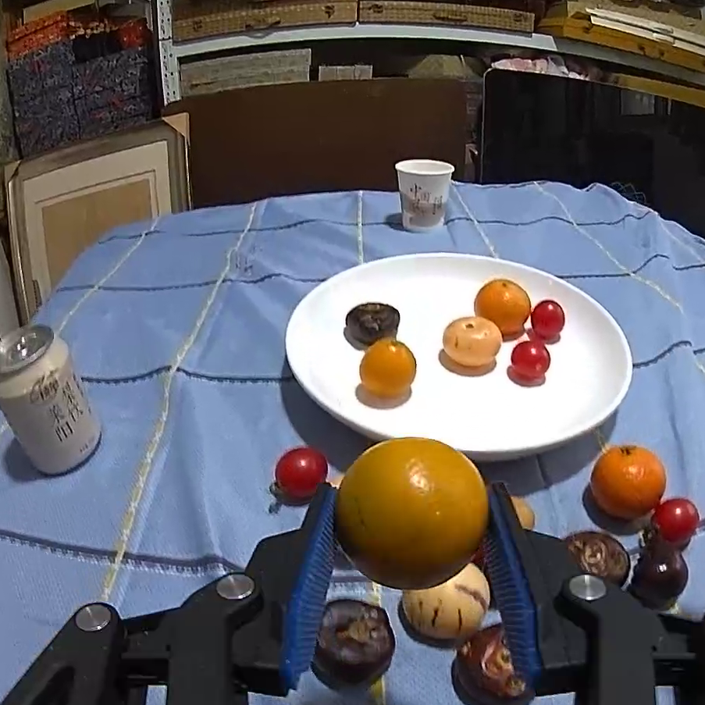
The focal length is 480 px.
Operator: Exceeds 0.02m in width: the smooth yellow-orange round fruit seen at (414,507)?
Robot: Yes
Operator: I'd like the distance from the camera to the white paper cup seen at (422,179). I need it in m. Round it.
Robot: 0.54m
Operator: What's the z-distance of the white drink can seen at (40,397) from the camera in m? Round it.
Robot: 0.23m
Operator: Farther one, the dark brown wrinkled fruit seen at (357,637) or the smooth yellow-orange round fruit seen at (414,507)?
Robot: The dark brown wrinkled fruit
